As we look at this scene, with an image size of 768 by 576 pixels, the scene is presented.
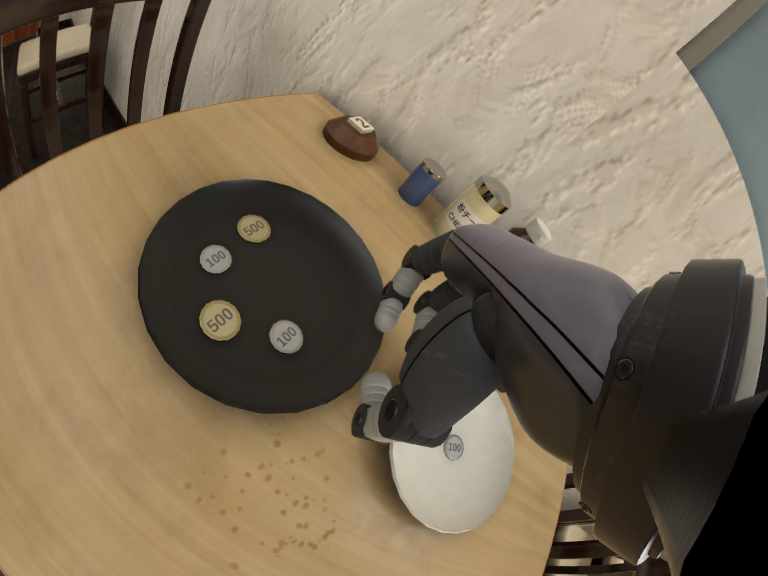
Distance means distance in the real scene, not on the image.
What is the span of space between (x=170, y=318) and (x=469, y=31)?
436 mm

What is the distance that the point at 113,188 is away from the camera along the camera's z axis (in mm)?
145

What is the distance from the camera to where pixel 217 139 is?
0.746 ft

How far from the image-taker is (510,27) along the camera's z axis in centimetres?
23.2

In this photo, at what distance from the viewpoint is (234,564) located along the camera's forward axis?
92mm

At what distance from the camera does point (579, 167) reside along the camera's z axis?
0.295m

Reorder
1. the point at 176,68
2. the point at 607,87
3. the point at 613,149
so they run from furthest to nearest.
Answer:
the point at 176,68, the point at 613,149, the point at 607,87

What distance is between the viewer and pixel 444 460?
19.5 centimetres

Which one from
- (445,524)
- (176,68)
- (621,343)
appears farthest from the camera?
(176,68)

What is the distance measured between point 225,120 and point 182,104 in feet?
1.927

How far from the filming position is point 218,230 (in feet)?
0.586

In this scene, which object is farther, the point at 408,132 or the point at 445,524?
the point at 408,132

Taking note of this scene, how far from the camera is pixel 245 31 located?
0.369 m

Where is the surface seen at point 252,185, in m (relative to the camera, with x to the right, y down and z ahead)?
(-0.103, -0.081, 0.202)

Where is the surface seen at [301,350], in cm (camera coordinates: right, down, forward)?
(-5.2, 4.0, 17.6)

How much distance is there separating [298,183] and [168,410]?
22.4 centimetres

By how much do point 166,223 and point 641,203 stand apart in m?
0.507

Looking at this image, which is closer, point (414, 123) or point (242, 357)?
point (242, 357)

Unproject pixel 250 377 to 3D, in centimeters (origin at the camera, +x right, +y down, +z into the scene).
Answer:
(-7.6, 5.1, 14.9)

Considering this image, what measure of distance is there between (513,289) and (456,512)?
20.0cm

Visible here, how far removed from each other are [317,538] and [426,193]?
35.5 cm

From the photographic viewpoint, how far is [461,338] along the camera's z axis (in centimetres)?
7.4
